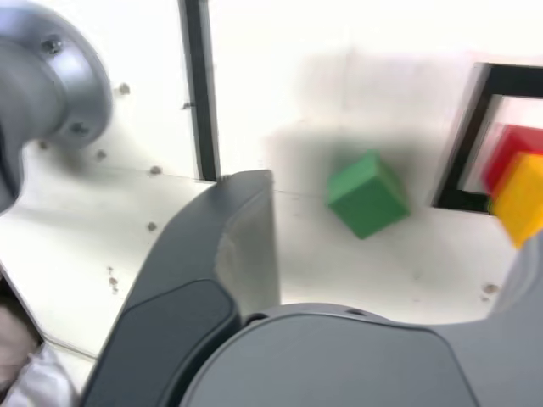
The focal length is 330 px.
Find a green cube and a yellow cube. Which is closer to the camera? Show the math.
Green cube: at (366, 197), depth ~ 21.7 cm
Yellow cube: at (517, 207), depth ~ 19.0 cm
Compare the depths: 19.0 < 21.7
Closer: yellow cube
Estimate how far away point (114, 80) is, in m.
0.25
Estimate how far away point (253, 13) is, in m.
0.21
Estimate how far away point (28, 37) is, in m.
0.22
